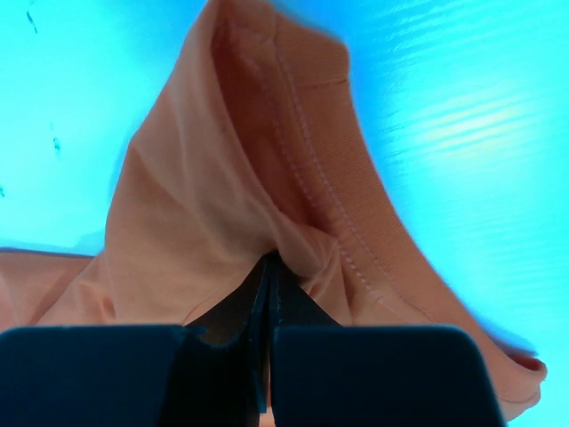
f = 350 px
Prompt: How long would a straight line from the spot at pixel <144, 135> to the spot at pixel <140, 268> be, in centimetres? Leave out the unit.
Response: 6.4

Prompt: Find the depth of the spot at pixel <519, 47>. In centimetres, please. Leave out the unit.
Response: 10.0

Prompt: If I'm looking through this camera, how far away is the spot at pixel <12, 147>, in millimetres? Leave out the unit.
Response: 141

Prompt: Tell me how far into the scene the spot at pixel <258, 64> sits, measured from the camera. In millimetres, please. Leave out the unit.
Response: 107

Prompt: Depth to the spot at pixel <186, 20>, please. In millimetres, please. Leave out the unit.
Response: 104

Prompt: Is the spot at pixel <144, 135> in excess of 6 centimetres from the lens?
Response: Yes.

